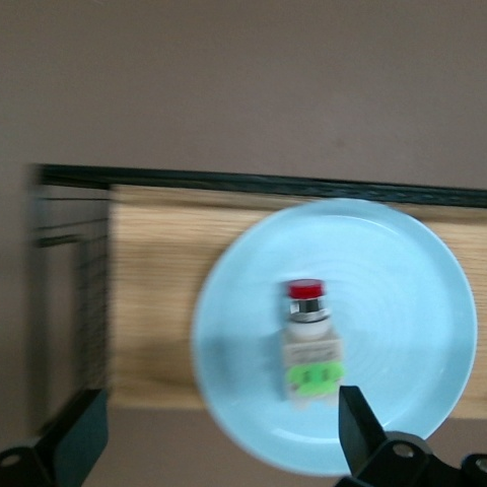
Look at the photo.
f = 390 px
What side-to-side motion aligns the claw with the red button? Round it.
right 5cm
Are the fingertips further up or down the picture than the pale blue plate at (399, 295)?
down
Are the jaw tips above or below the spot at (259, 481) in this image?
above
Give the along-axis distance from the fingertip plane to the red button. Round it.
10cm
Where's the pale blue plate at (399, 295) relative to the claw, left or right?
right
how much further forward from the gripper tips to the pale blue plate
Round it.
11cm
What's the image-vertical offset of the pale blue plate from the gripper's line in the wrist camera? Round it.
up 2cm
